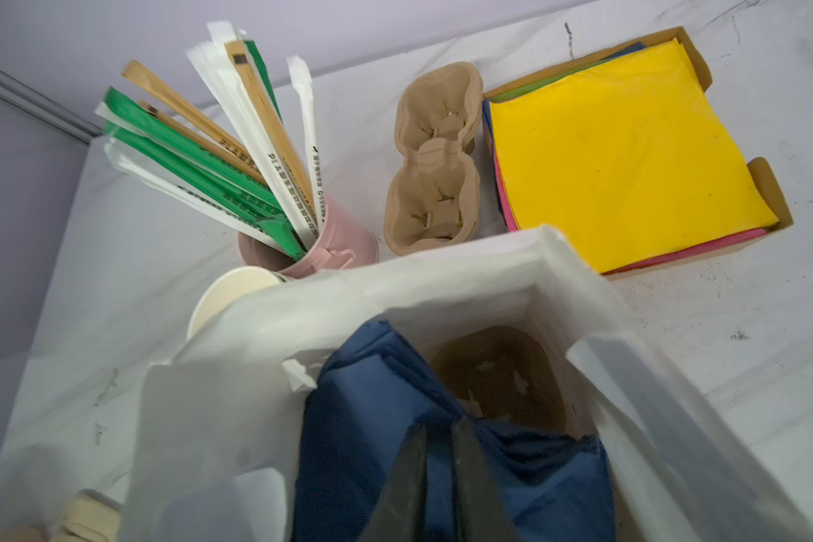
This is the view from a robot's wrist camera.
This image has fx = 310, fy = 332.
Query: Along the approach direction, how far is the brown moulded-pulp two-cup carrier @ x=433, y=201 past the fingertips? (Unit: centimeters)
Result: 28.5 centimeters
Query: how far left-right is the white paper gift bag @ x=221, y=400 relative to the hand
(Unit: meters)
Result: Left: 0.065 meters
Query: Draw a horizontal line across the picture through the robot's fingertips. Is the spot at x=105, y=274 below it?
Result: No
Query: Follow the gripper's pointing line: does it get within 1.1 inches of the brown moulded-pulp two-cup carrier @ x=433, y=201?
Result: Yes
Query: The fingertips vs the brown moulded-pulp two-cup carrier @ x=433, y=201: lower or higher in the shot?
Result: Lower
